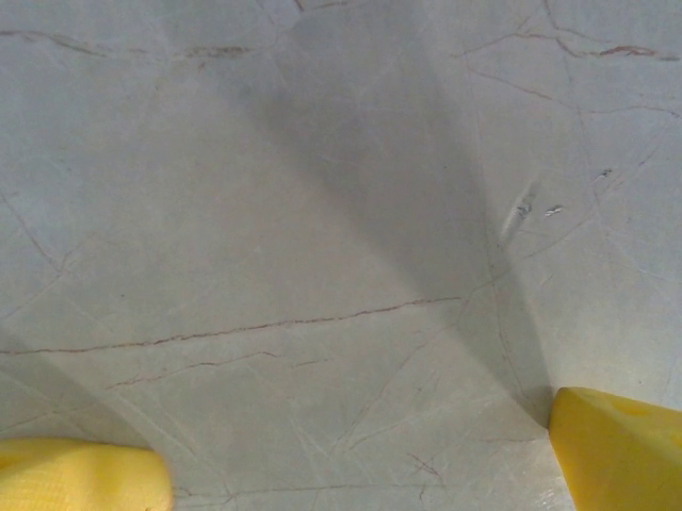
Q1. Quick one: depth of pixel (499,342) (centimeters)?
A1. 8.3 centimeters

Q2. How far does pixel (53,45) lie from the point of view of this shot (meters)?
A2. 0.064 meters

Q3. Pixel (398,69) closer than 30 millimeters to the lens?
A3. no

